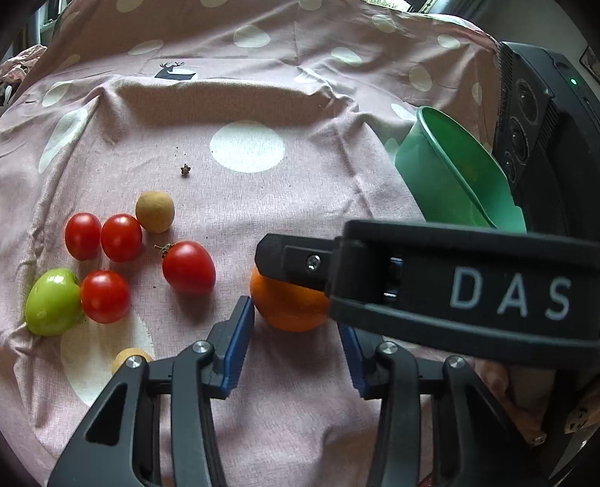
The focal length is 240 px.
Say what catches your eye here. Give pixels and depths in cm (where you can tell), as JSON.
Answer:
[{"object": "green tomato", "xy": [53, 302]}, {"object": "tan round fruit", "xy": [155, 211], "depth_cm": 11.5}, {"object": "bowl", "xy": [451, 174], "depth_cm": 14.1}]

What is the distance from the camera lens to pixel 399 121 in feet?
0.917

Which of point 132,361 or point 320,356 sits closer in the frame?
point 132,361

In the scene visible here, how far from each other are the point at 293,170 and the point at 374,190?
70mm

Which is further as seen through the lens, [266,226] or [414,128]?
[414,128]

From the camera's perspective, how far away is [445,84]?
396mm

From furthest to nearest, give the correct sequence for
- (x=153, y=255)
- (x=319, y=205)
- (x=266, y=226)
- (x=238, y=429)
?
(x=319, y=205) → (x=266, y=226) → (x=153, y=255) → (x=238, y=429)

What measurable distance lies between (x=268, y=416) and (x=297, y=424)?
0.056 ft

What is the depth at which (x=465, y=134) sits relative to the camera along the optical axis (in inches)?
9.24

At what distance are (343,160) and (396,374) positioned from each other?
0.184m

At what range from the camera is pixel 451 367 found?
2.38 inches

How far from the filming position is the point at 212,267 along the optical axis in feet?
0.385

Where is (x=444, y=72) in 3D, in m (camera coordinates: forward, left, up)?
(0.384, -0.363, 0.430)

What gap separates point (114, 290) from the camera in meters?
0.089

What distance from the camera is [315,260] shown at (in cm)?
7.4

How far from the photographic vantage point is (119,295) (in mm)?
90

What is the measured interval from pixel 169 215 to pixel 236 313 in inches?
2.84

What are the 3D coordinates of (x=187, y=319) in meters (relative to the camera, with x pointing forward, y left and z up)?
(0.113, 0.061, -0.042)
